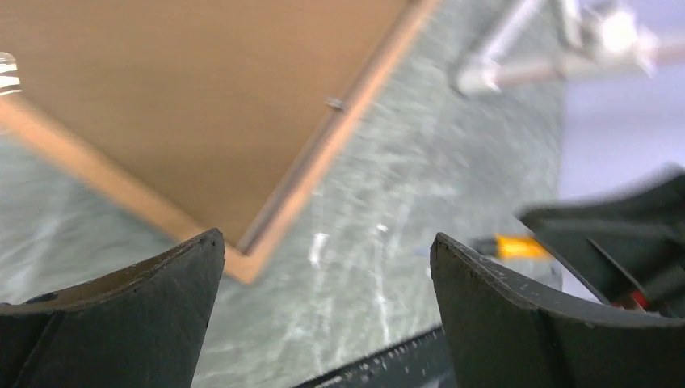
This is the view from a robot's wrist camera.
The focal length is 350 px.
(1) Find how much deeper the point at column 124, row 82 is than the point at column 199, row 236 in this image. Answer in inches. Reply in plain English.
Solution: 2.7 inches behind.
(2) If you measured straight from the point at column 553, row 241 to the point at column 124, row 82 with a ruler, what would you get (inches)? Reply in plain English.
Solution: It's about 11.4 inches.
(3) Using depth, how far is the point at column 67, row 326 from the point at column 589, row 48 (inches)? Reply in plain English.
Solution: Around 15.4 inches, point to point.
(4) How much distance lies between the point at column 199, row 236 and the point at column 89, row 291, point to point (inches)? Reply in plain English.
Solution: Straight line: 2.0 inches.
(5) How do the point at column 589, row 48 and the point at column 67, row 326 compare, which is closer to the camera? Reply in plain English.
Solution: I'd say the point at column 67, row 326.
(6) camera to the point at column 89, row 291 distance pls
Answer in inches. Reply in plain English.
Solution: Close to 3.2 inches.
